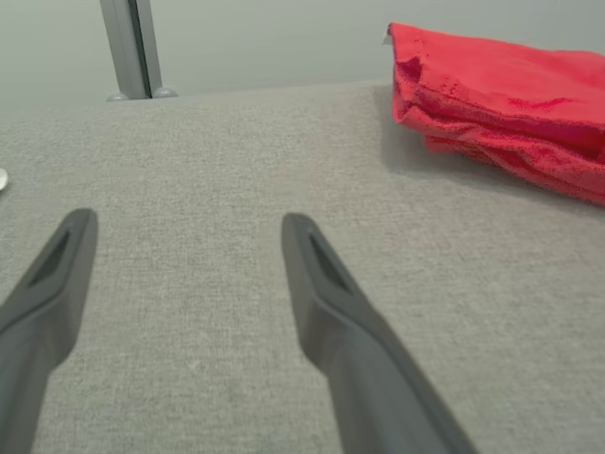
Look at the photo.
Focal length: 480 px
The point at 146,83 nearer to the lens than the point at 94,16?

No

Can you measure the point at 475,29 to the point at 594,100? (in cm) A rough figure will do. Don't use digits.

Forty-four centimetres

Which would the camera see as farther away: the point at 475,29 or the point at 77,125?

The point at 475,29

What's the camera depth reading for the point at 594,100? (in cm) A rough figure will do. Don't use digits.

Twenty-seven centimetres

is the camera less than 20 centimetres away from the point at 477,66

No

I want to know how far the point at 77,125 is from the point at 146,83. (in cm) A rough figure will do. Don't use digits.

Thirty-five centimetres

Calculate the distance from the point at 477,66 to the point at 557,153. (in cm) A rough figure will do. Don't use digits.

Seven centimetres

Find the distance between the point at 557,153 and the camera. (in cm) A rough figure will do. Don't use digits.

Twenty-four centimetres

